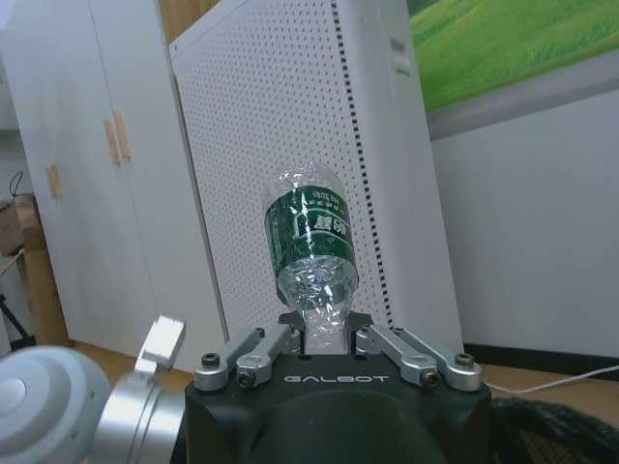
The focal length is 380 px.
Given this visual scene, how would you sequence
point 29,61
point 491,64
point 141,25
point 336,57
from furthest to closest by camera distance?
point 29,61 → point 141,25 → point 491,64 → point 336,57

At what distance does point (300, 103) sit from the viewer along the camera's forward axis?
74.1 centimetres

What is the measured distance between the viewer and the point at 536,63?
35.66 inches

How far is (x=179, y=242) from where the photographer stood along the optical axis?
1183 mm

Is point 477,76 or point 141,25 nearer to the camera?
point 477,76

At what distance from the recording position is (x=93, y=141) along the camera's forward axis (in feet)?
4.72

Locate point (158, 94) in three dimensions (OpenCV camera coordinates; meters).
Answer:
(-0.430, -0.416, 1.108)

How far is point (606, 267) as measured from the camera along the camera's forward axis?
0.89 m

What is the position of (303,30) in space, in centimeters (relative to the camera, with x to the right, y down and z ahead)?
(-0.2, -38.5, 70.5)

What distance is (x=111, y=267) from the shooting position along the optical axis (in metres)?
1.54

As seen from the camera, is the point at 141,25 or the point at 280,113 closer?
the point at 280,113

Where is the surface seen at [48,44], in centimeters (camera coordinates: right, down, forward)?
(-104.0, -77.8, 152.9)

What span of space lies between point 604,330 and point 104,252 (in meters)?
1.69

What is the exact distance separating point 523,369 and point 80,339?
77.99 inches

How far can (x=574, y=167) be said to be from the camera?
0.89m

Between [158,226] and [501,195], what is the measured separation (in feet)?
3.43

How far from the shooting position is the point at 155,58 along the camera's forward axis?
3.567ft

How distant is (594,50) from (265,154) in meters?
0.77

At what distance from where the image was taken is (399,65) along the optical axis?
2.575 ft

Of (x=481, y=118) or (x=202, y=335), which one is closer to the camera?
(x=481, y=118)

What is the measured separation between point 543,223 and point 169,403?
993 mm

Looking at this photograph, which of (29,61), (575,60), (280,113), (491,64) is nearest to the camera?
(280,113)

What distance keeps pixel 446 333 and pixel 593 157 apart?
53.5 centimetres
